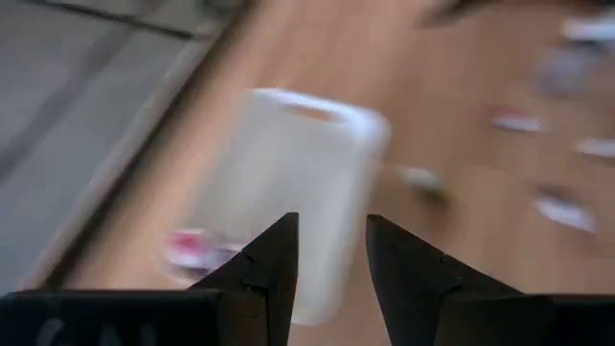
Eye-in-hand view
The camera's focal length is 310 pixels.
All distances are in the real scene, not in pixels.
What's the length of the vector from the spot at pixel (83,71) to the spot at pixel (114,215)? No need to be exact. About 67 inches apart.
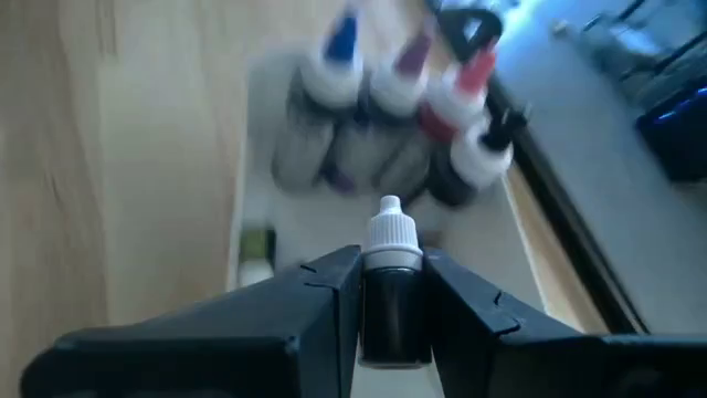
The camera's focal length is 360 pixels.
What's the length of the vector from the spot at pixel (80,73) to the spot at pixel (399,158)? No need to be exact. About 8 inches apart.
